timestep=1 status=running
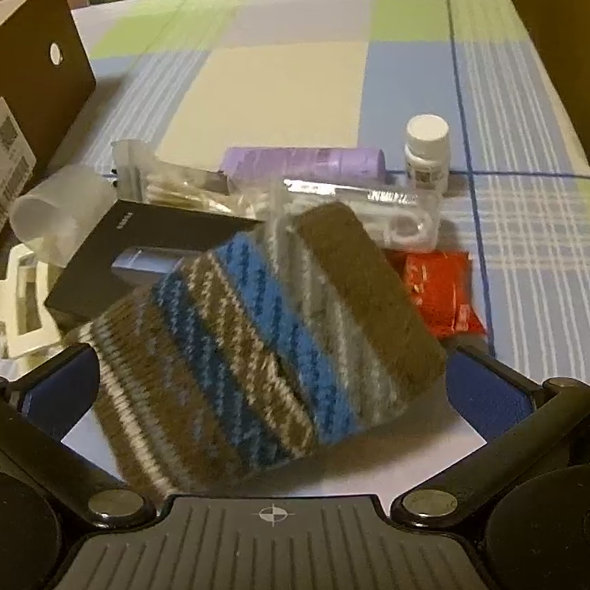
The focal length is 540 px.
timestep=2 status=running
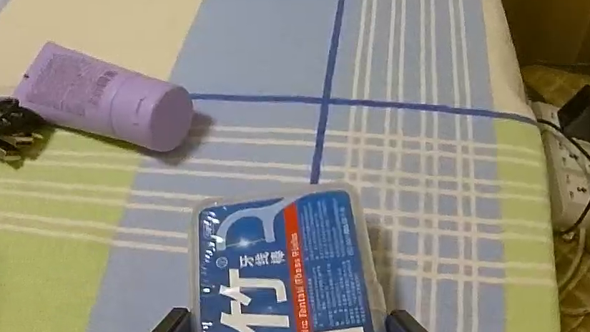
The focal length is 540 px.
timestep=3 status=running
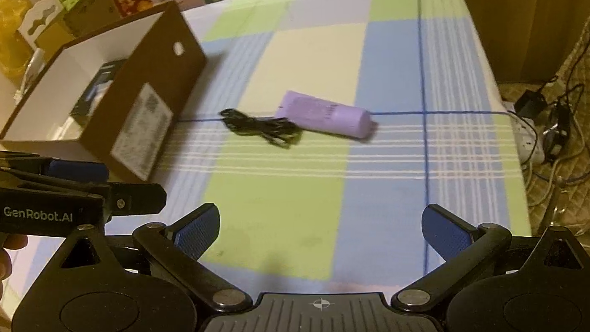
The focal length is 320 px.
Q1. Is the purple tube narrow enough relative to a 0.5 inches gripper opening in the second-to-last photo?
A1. no

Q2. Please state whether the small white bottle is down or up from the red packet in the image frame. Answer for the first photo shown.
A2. up

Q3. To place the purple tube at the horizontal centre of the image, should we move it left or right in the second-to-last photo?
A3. right

